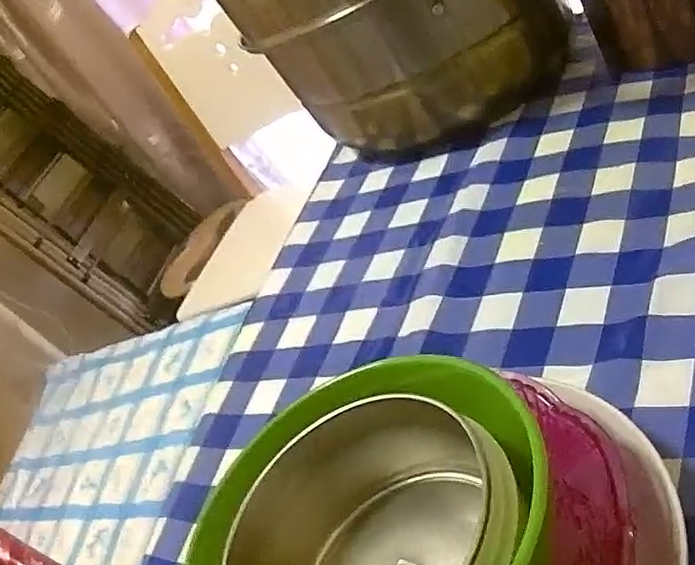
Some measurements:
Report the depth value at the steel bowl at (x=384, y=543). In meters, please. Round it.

Maybe 0.28 meters.

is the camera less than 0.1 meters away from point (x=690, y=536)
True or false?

False.

